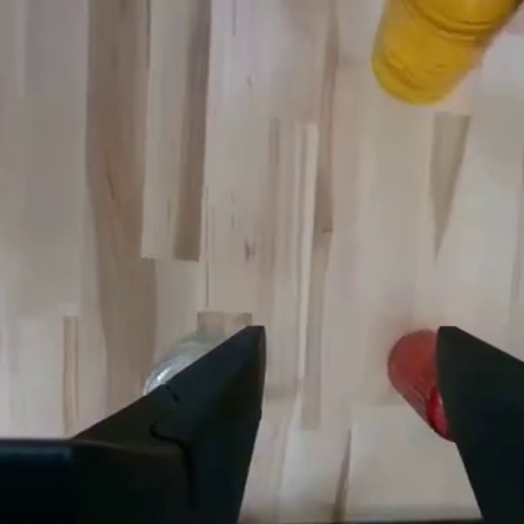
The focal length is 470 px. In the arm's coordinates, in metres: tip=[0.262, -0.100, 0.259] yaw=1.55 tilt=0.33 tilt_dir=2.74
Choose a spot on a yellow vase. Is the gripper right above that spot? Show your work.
Yellow vase: pixel (435, 35)
Where the gripper would land: (285, 277)
Gap right in the picture ~ 0.069 m
Gap up in the picture ~ 0.131 m
Picture right, in the arm's axes = (cos(yaw), sin(yaw)) = (cos(1.55), sin(1.55)) = (0.021, 1.000)
Picture up, in the arm's axes = (-sin(yaw), cos(yaw)) = (-1.000, 0.021)
Move = gap right * picture right + gap up * picture up = 0.069 * (0.021, 1.000) + 0.131 * (-1.000, 0.021) = (-0.130, 0.072) m
Target = tip + move = (0.262, -0.100) + (-0.130, 0.072) = (0.132, -0.028) m
Length of the move = sqrt((-0.130)**2 + 0.072**2) = 0.149 m
Lined up (within 0.02 m)? 0.149 >= 0.02, so no
